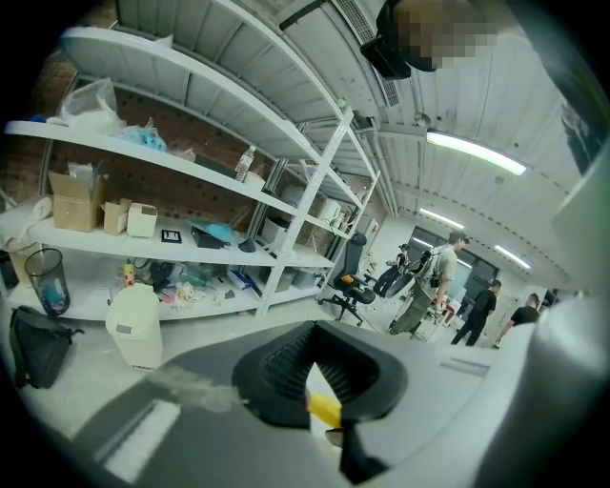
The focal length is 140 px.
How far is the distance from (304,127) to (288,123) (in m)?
0.762

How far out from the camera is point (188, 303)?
726 mm

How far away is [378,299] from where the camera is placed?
9.318 feet

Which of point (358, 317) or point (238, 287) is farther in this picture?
point (358, 317)

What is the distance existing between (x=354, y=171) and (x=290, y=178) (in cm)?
83.4

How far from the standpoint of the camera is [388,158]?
2.315 m

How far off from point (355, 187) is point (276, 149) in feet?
6.395

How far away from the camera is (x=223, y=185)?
593 millimetres

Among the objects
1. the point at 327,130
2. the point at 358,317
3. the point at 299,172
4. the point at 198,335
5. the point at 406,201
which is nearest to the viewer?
the point at 198,335

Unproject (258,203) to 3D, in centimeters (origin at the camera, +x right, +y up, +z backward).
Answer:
(-49.0, 43.3, -134.2)

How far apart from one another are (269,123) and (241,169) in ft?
0.976

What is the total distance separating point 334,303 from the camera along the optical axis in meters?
1.841

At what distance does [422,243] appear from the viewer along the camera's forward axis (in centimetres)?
389.4

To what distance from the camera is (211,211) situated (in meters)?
1.110

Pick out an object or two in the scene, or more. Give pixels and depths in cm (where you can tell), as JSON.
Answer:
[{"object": "black bag", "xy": [37, 344]}, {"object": "office chair", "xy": [350, 281], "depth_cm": 159.9}, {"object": "white bin", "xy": [132, 326]}, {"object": "yellow cob", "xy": [326, 409]}]

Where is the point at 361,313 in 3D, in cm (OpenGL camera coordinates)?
(80.2, -99.6, -199.2)

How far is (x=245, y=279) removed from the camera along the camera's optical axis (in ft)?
3.965

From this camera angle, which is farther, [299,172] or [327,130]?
[299,172]
